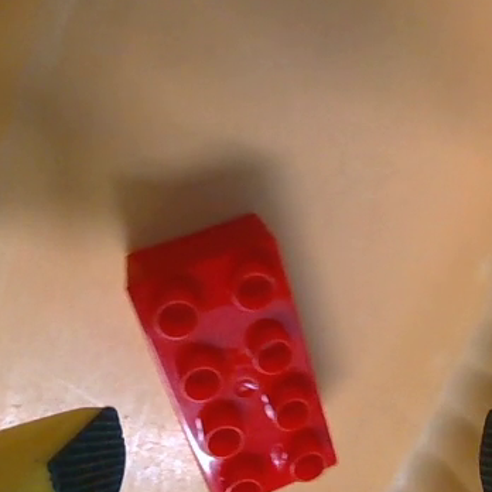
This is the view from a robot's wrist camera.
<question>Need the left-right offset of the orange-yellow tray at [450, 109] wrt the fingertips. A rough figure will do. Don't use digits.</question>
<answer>right by four centimetres</answer>
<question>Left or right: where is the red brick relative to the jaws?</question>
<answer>left</answer>
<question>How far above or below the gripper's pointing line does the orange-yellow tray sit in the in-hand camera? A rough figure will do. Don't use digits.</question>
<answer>up by four centimetres</answer>
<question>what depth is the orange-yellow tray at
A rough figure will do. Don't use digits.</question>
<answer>thirteen centimetres</answer>
